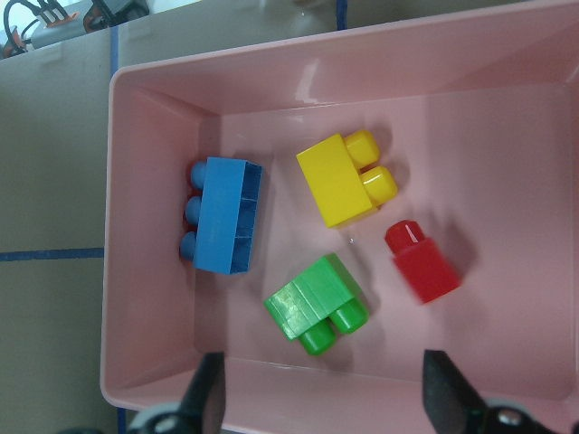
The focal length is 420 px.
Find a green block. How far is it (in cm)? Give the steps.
Position in the image: (318, 298)
Endpoints: (284, 333), (355, 282)
Size in pixels = sqrt((355 - 284)^2 + (333 - 282)^2) = 87 px
Physical size: about 6.7 cm
Distance = focal length * physical size / size in pixels = 420 * 6.7 / 87 = 32.3 cm
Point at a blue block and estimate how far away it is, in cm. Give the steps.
Position in the image: (223, 212)
Endpoints: (212, 271), (228, 159)
Size in pixels = sqrt((228 - 212)^2 + (271 - 159)^2) = 113 px
Physical size: about 9.4 cm
Distance = focal length * physical size / size in pixels = 420 * 9.4 / 113 = 34.9 cm
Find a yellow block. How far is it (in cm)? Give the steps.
Position in the image: (346, 193)
Endpoints: (330, 136), (365, 214)
Size in pixels = sqrt((365 - 330)^2 + (214 - 136)^2) = 85 px
Physical size: about 6.4 cm
Distance = focal length * physical size / size in pixels = 420 * 6.4 / 85 = 31.6 cm
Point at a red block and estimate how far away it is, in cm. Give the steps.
Position in the image: (419, 259)
Endpoints: (394, 225), (443, 293)
Size in pixels = sqrt((443 - 394)^2 + (293 - 225)^2) = 84 px
Physical size: about 5.9 cm
Distance = focal length * physical size / size in pixels = 420 * 5.9 / 84 = 29.5 cm
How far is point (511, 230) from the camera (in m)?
0.299
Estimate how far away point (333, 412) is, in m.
0.277
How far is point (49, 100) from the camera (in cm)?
47.9
